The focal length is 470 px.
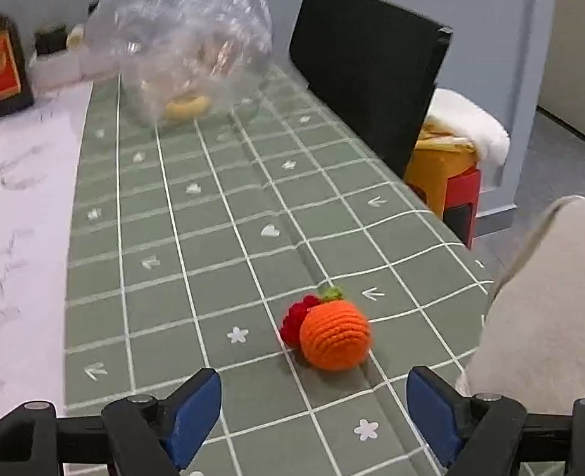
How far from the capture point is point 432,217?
1.238ft

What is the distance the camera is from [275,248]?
0.36 meters

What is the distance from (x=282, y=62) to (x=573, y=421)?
36.35 inches

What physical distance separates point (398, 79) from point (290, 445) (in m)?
0.41

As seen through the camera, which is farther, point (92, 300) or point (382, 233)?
point (382, 233)

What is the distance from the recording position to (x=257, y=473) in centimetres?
22.1

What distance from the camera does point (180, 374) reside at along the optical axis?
272 millimetres

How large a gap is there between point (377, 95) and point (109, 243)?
1.132ft

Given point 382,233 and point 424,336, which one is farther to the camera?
point 382,233

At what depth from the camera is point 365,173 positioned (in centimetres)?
43.3

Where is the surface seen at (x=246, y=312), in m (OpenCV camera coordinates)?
(-0.031, 0.049, 0.311)

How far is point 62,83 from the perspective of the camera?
727 millimetres

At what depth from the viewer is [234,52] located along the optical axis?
0.51m

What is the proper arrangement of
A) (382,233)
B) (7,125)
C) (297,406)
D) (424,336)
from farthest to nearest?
1. (7,125)
2. (382,233)
3. (424,336)
4. (297,406)

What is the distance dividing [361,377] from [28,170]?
453mm

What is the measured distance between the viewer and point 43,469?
65 millimetres

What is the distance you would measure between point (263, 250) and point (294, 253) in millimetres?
25

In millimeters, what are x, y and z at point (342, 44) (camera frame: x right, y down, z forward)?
(68, -273, 622)

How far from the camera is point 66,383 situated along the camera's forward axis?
10.45 inches

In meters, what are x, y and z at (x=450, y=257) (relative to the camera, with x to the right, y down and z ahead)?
(0.117, 0.014, 0.337)

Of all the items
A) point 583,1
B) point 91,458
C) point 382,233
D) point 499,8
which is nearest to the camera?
point 91,458

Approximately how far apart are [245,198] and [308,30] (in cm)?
44.0

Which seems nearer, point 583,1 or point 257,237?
point 257,237
